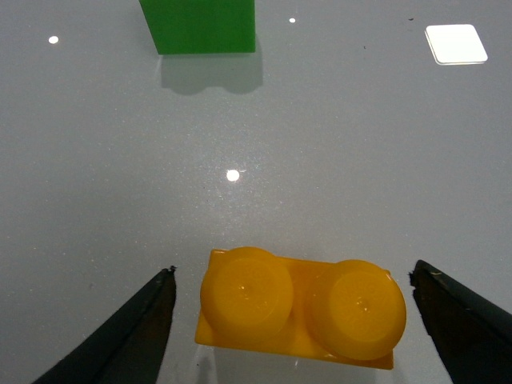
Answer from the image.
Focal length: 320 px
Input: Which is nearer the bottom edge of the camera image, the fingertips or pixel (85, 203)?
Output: The fingertips.
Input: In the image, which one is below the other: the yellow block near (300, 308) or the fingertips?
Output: The yellow block near (300, 308).
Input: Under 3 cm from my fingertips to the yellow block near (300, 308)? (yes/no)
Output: Yes.
